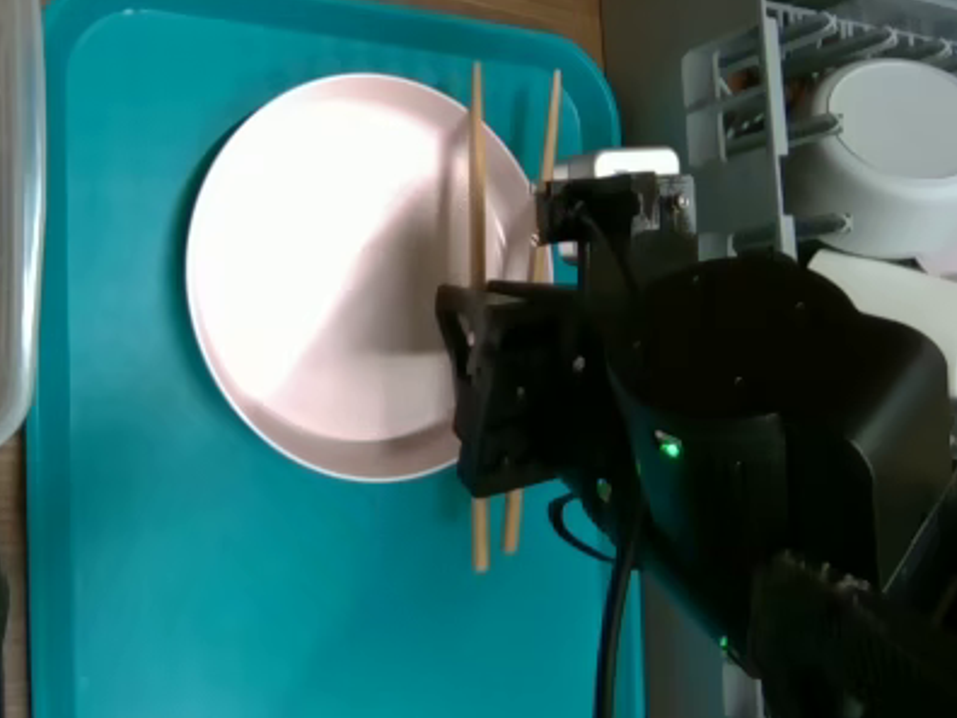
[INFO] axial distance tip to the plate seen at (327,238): 0.272 meters
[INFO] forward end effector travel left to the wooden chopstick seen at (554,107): 0.344 meters
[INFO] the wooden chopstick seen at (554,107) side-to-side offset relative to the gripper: 0.090 meters to the right
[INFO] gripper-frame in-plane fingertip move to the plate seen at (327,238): 0.025 meters to the left, 0.063 meters down
